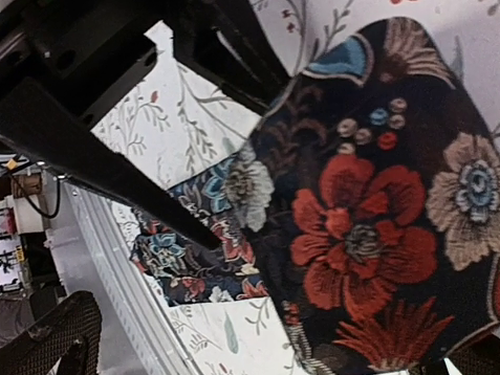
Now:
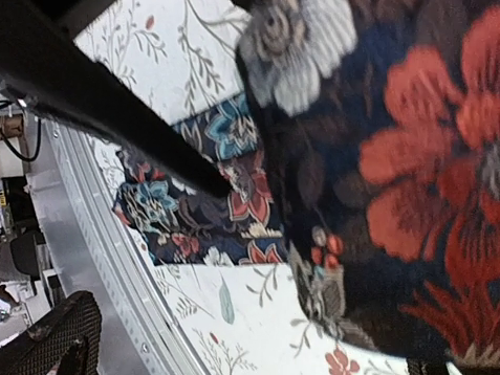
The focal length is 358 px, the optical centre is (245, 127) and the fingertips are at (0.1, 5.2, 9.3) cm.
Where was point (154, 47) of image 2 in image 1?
[159, 118]
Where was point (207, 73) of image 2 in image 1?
[202, 142]
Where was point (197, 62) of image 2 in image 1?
[194, 132]
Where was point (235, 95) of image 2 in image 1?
[223, 159]
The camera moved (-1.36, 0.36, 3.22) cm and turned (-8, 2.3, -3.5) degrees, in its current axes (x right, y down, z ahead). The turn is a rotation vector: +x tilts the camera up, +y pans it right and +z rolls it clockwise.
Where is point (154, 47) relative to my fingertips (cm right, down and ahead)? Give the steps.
Match in image 1: (159, 118)
Lens distortion: too large to triangulate
Depth: about 19.7 cm
Right of the camera: about -5.2 cm
Down from the camera: about -4.6 cm
From the fingertips = (right, down, depth) - fingertips = (-5.2, -4.6, 19.7) - (0.1, 5.2, 9.3) = (-5.3, -9.8, 10.4) cm
Between the fingers? no
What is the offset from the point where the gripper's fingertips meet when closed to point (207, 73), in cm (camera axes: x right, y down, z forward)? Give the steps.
Match in image 1: (202, 142)
Lens distortion: small
With the camera's turn undone = (202, 142) rotated by (8, -2.3, 3.5) degrees = (188, 89)
Disparity in x = 188 - 207 = -19 px
Pixels from centre = 188 - 245 = -57 px
Depth = (focal length * move right - pixels from centre * move ahead) / disparity = (358 * (-1.36) - (-57) * 3.22) / (-19) = (-486.88 - (-183.54)) / (-19) = -303.34 / (-19) = 16.0 cm
Right of the camera = (x - centre x) * depth / focal length = (207 - 245) * 16.0 / 358 = -1.7 cm
Down from the camera = (y - centre y) * depth / focal length = (73 - 127) * 16.0 / 358 = -2.4 cm
From the fingertips = (right, down, depth) - fingertips = (-1.7, -2.4, 16.0) - (0.1, 5.2, 9.3) = (-1.8, -7.6, 6.7) cm
Between the fingers? no
